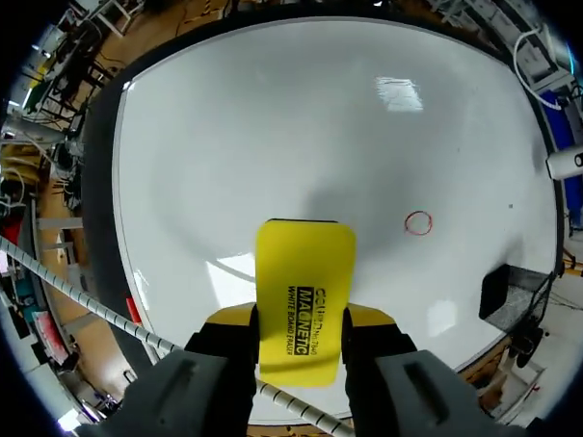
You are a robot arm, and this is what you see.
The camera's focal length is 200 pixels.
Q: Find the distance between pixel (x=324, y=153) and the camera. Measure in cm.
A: 18.5 cm
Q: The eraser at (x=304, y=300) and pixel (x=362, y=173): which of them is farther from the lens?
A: pixel (x=362, y=173)
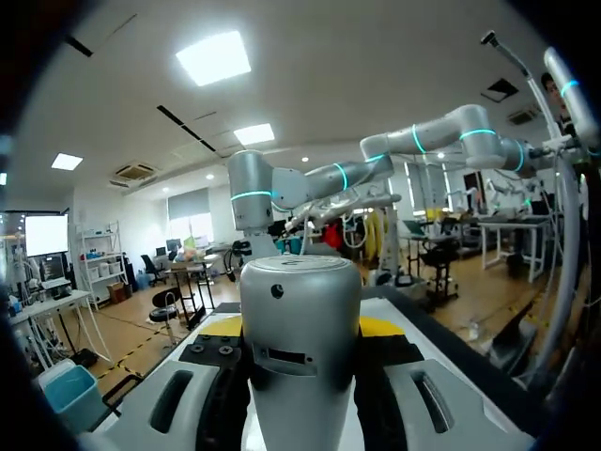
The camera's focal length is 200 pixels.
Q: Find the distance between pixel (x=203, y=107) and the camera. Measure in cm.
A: 186.6 cm
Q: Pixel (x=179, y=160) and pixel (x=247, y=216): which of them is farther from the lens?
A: pixel (x=179, y=160)
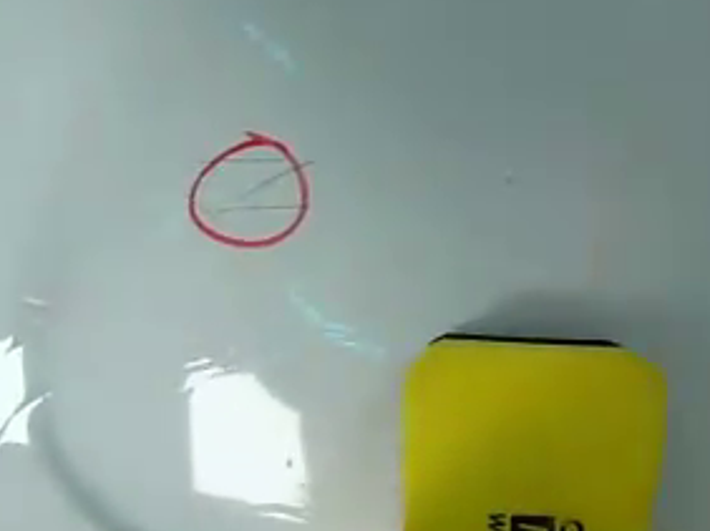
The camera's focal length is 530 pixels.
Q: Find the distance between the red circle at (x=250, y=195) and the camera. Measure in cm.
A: 13.6 cm
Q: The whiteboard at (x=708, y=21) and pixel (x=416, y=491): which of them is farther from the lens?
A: the whiteboard at (x=708, y=21)
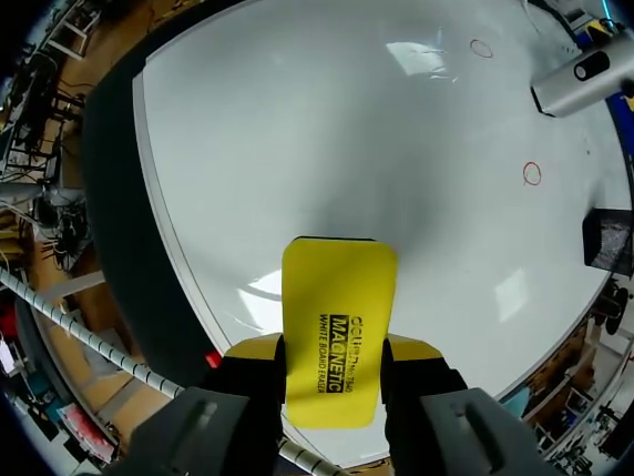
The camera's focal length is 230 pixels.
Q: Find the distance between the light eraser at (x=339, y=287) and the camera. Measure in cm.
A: 8.9 cm
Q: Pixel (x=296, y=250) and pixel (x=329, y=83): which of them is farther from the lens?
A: pixel (x=329, y=83)
